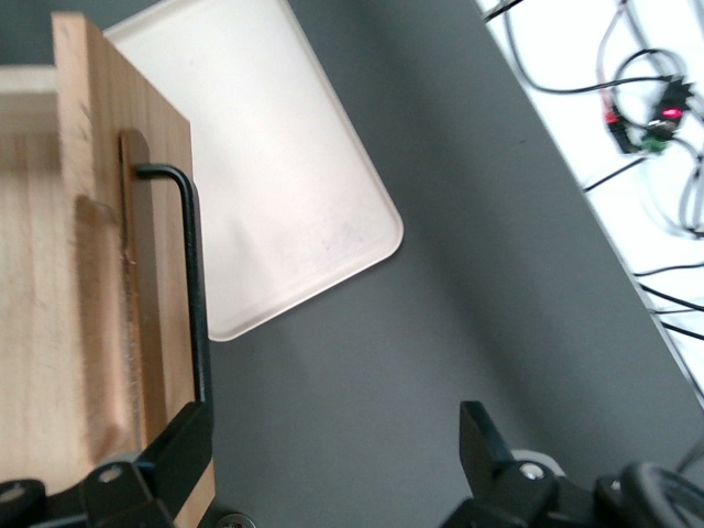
What's the z-distance of the spot at pixel (232,178) from the camera? [inches] Number only.
20
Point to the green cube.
not in the image
Point to the handle.
(197,296)
